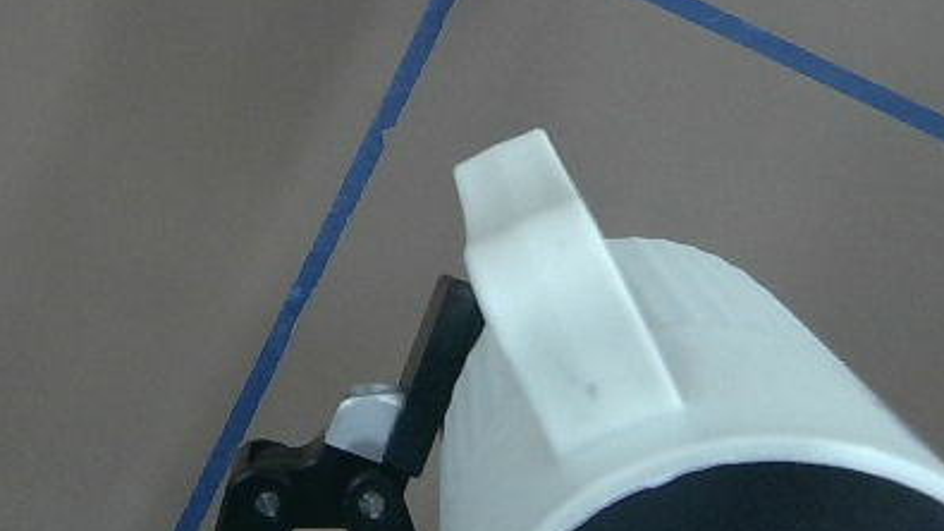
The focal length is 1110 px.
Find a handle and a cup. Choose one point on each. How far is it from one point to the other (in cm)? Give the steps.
Handle: pixel (558, 307), depth ~ 16.6 cm
Cup: pixel (696, 419), depth ~ 15.6 cm
Offset across the image ~ 2.3 cm
Depth offset = 16.6 - 15.6 = 1.0 cm
Distance = sqrt(offset across the image**2 + depth offset**2) = sqrt(2.3**2 + 1.0**2) = 2.5 cm
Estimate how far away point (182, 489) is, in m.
0.506
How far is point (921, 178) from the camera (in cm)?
48.7
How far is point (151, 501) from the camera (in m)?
0.506
